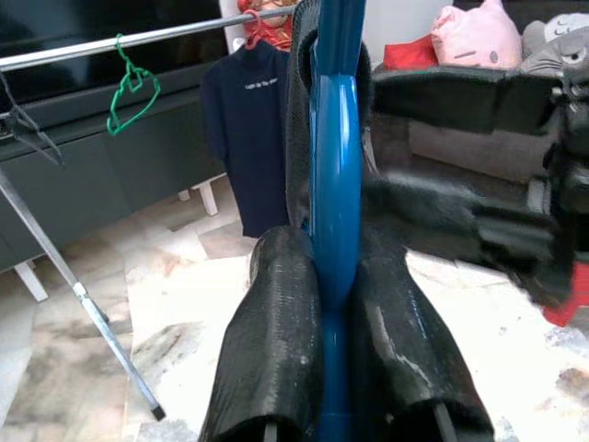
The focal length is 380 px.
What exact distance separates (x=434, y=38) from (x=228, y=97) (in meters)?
0.78

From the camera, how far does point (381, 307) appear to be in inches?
2.51

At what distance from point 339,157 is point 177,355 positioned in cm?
111.3

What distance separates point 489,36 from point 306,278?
1.51m

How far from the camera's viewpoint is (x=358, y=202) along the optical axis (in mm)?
74

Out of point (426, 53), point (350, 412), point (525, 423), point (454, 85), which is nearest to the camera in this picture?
point (350, 412)

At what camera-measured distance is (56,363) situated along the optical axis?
3.500 feet

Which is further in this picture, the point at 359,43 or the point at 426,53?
the point at 426,53

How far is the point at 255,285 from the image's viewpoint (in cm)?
7.0

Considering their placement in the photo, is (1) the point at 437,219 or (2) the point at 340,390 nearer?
(2) the point at 340,390

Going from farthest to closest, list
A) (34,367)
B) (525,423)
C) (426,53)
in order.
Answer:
(426,53) > (34,367) > (525,423)

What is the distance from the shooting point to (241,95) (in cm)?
105.1

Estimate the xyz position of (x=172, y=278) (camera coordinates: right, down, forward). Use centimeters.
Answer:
(-45.4, 21.3, 133.5)

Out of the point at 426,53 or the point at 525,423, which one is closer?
the point at 525,423

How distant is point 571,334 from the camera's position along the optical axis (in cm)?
100.2

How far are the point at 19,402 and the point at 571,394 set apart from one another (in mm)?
1390

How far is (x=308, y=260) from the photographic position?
7.6cm

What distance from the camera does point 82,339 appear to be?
3.719 ft

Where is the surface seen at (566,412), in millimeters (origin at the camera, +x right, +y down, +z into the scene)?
(614, 442, 840)

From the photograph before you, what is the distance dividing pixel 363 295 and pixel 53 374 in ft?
4.16

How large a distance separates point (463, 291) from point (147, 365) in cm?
97.0

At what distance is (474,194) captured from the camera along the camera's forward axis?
0.11m

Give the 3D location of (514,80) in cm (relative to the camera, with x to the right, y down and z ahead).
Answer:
(8.3, -5.3, 14.0)
